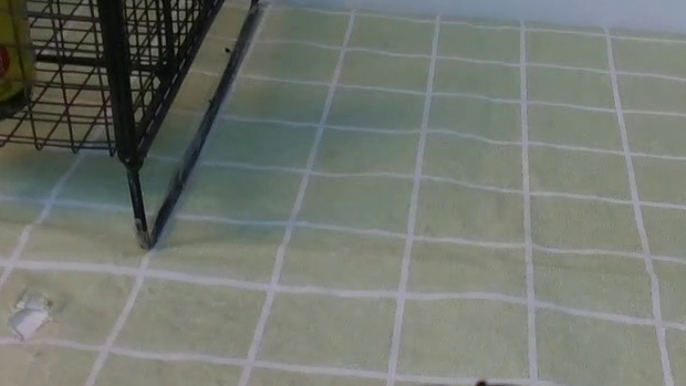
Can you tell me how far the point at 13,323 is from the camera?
369 mm

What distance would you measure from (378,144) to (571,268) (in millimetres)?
119

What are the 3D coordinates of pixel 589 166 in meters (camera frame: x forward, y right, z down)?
(0.459, 0.115, -0.012)

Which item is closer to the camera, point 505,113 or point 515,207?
point 515,207

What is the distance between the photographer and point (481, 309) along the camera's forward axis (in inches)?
14.78

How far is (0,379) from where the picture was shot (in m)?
0.346

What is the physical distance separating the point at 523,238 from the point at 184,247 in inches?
5.43

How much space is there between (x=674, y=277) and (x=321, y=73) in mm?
219

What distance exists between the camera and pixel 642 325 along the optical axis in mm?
369

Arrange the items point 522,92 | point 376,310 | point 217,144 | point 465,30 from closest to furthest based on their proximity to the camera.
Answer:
1. point 376,310
2. point 217,144
3. point 522,92
4. point 465,30

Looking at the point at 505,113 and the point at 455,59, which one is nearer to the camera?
the point at 505,113

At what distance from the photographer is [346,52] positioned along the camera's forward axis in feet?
1.799

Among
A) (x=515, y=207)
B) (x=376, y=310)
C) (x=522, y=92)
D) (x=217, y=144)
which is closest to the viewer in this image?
(x=376, y=310)

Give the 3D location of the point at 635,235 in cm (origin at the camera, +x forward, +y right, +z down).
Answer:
(41.6, 12.4, 1.8)

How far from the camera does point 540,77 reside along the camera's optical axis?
0.530 metres

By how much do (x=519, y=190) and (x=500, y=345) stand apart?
0.337 feet

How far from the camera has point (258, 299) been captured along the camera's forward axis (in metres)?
0.380

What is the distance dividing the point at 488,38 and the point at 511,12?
0.087 ft

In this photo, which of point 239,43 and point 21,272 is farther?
point 239,43

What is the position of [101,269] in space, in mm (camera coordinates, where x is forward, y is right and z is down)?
(394, -92, 29)

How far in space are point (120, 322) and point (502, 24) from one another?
0.312 metres

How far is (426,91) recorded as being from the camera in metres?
0.515

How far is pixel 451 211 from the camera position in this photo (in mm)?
428
